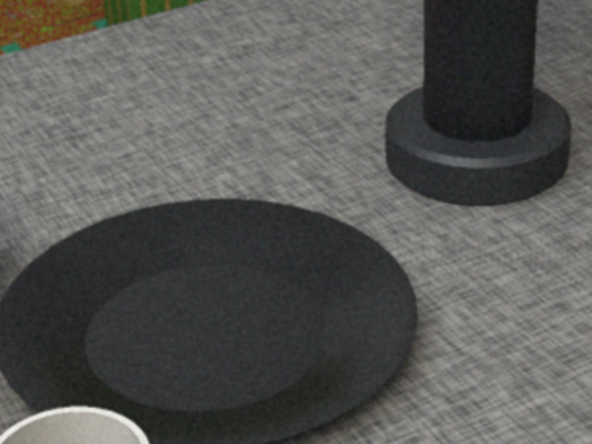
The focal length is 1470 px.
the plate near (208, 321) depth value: 84.5 centimetres.
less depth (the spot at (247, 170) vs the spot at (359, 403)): The spot at (359, 403).
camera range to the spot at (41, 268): 87.1 centimetres.
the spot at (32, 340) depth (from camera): 81.8 centimetres.
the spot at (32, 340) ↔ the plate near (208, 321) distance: 10.1 centimetres.
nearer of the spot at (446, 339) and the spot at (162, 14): The spot at (446, 339).
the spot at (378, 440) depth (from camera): 76.1 centimetres.
